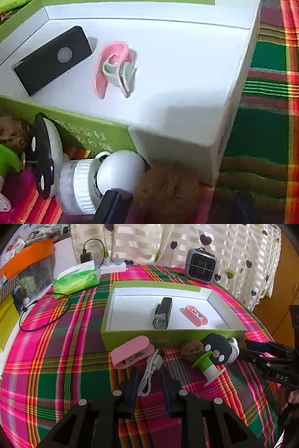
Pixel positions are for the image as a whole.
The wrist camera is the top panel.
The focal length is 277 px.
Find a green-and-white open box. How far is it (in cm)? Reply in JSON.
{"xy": [199, 150], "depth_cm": 11.6}
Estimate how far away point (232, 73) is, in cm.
18.5
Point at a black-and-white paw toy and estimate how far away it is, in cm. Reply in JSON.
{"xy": [78, 173], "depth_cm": 12.0}
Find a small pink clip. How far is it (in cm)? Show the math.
Position in the image: (116, 70)
Endpoints: (96, 69), (136, 69)
Apparent size = 136 − 96 = 40 px
Physical size ≈ 2.9 cm
Depth = focal length × physical size ÷ apparent size = 277 × 2.9 ÷ 40 = 20.1 cm
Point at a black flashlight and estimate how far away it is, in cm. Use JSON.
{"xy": [53, 59], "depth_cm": 20.1}
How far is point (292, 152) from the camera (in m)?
0.14
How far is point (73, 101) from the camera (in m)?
0.19
